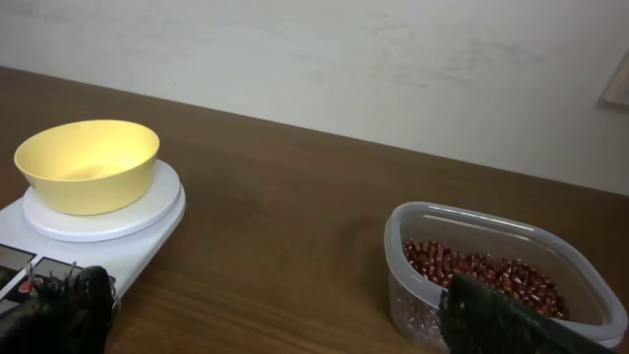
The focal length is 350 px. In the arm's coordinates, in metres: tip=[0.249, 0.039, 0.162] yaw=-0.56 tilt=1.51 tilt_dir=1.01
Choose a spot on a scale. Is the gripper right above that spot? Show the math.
Scale: at (28, 235)
Spot straight below the gripper: below the image
Offset right in the image: about -0.206 m
Offset up in the image: about 0.163 m
Image right, in the arm's axes = (cos(yaw), sin(yaw)) = (cos(-0.56), sin(-0.56)) = (0.847, -0.531)
Image up, in the arm's axes = (-sin(yaw), cos(yaw)) = (0.531, 0.847)
Move = offset right * image right + offset up * image up = -0.206 * (0.847, -0.531) + 0.163 * (0.531, 0.847) = (-0.088, 0.247) m
Goal = tip + move = (0.249, 0.039) + (-0.088, 0.247) = (0.161, 0.286) m
Length of the move = sqrt((-0.088)^2 + 0.247^2) = 0.262 m
Lined up (within 0.02 m)? 0.262 >= 0.02, so no
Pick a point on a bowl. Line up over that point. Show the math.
Bowl: at (85, 161)
Spot straight below the gripper: below the image
Offset right in the image: about -0.198 m
Offset up in the image: about 0.254 m
Image right, in the arm's axes = (cos(yaw), sin(yaw)) = (cos(-0.56), sin(-0.56)) = (0.847, -0.531)
Image up, in the arm's axes = (-sin(yaw), cos(yaw)) = (0.531, 0.847)
Move = offset right * image right + offset up * image up = -0.198 * (0.847, -0.531) + 0.254 * (0.531, 0.847) = (-0.033, 0.320) m
Goal = tip + move = (0.249, 0.039) + (-0.033, 0.320) = (0.216, 0.359) m
Length of the move = sqrt((-0.033)^2 + 0.320^2) = 0.322 m
Lined up to begin with (within 0.02 m)? 0.322 >= 0.02, so no
